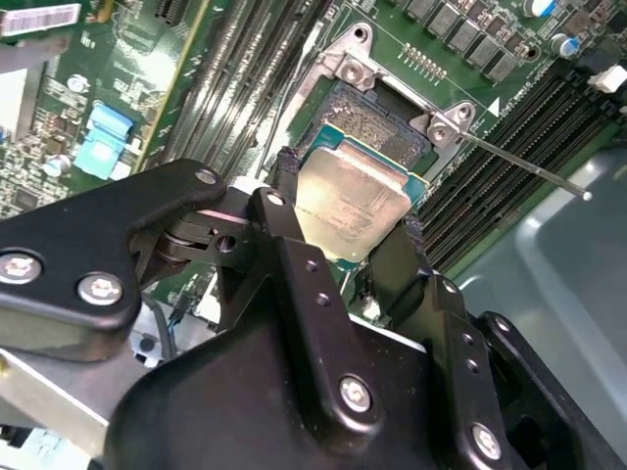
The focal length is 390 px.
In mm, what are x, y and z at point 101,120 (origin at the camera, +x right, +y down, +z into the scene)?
(-94, -50, 172)

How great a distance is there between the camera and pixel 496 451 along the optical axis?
66 millimetres

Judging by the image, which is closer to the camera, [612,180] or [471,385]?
[471,385]

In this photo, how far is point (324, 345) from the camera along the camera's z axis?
0.221 feet

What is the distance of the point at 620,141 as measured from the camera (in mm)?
169

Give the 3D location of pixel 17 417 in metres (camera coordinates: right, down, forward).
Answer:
(-0.048, 0.030, 0.063)

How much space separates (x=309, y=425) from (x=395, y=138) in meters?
0.140

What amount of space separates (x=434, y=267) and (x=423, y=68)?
0.345 ft

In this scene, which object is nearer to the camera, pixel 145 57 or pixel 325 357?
pixel 325 357

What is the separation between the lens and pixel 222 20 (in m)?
0.150

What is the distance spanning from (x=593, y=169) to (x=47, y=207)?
20.9 cm

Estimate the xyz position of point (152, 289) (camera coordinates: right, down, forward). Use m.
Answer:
(-0.097, 0.034, 0.236)

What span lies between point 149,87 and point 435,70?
12.3 cm

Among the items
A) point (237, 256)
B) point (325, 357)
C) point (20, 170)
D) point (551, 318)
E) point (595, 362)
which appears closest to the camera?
point (325, 357)

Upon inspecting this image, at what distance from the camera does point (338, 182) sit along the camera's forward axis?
13.9 cm

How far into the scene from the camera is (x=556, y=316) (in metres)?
0.157

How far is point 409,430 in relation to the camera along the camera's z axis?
0.228 feet

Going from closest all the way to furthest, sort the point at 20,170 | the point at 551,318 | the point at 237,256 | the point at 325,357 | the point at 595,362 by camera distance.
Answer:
the point at 325,357
the point at 237,256
the point at 595,362
the point at 551,318
the point at 20,170

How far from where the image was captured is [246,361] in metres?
0.065

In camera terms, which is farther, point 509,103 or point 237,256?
point 509,103

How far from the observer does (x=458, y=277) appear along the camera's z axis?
217 millimetres

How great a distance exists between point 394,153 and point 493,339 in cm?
9.7
